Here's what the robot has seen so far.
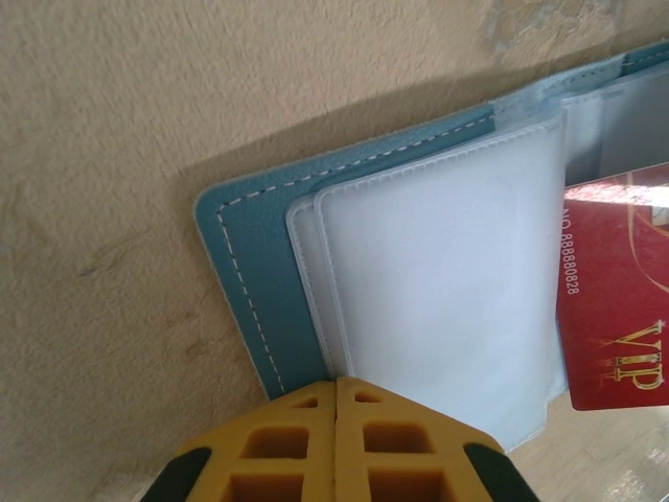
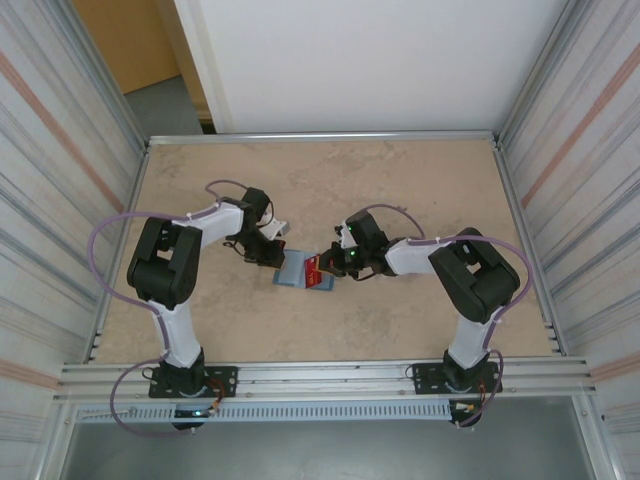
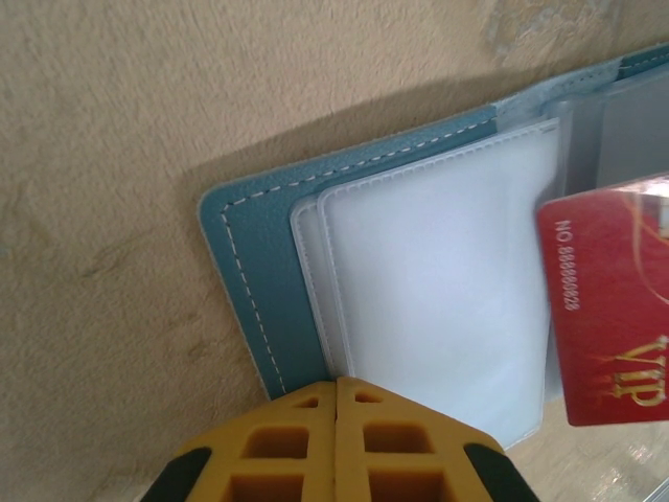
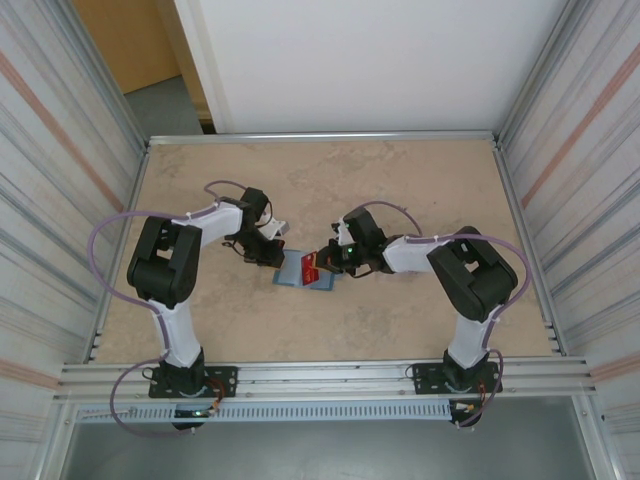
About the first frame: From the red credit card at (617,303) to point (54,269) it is 4.9 inches.
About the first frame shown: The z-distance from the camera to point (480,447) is 2.5 inches.
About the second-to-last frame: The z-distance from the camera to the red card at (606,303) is 3.9 inches.
